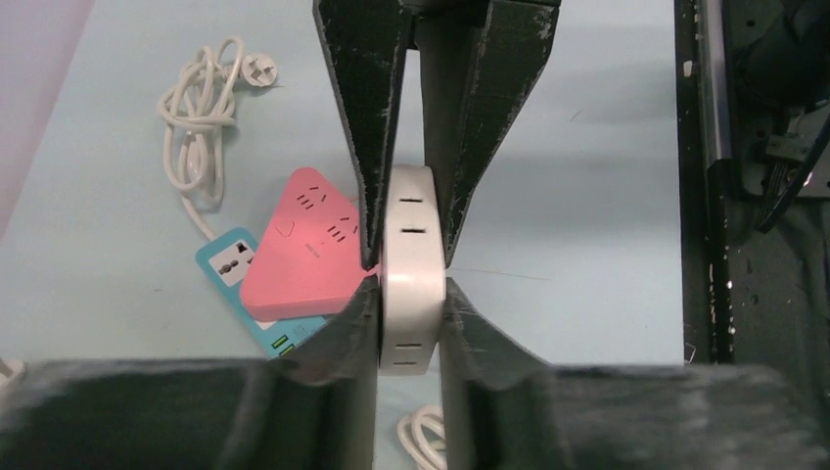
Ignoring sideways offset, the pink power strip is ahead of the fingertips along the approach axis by 0.102m.
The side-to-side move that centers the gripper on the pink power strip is 0.086m to the left.
